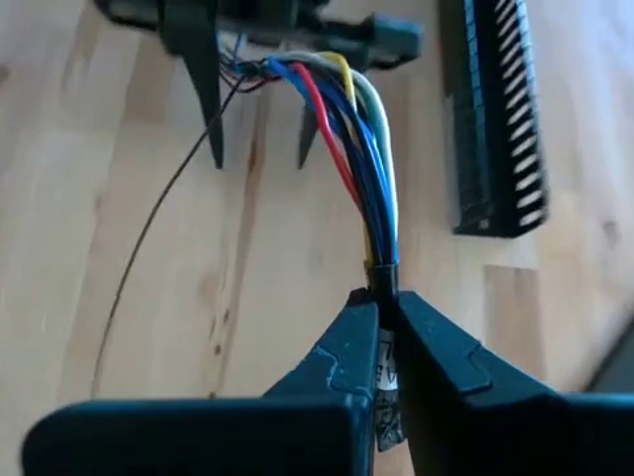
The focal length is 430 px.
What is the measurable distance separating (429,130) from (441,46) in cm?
8.2

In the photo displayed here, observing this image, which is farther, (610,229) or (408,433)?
(610,229)

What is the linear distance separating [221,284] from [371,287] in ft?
0.64

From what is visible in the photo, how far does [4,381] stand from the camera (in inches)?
9.94

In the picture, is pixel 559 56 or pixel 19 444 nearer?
pixel 19 444

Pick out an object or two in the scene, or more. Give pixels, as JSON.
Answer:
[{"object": "cables", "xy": [354, 146]}]

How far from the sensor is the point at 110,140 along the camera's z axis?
29.9cm

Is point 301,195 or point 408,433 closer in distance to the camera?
point 408,433

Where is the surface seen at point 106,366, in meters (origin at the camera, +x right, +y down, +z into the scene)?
(-0.124, 0.076, 0.260)

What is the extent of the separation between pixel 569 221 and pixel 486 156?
8.5cm

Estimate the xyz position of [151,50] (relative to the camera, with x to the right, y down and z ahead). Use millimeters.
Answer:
(-121, -137, 321)

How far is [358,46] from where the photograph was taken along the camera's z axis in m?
0.26

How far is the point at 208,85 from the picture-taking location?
24.6 cm

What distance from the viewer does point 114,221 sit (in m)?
0.28

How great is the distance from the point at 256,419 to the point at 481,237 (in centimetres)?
30.6

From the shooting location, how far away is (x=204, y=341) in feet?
0.89

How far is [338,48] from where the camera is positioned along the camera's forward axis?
256 mm

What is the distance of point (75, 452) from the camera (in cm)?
3.5
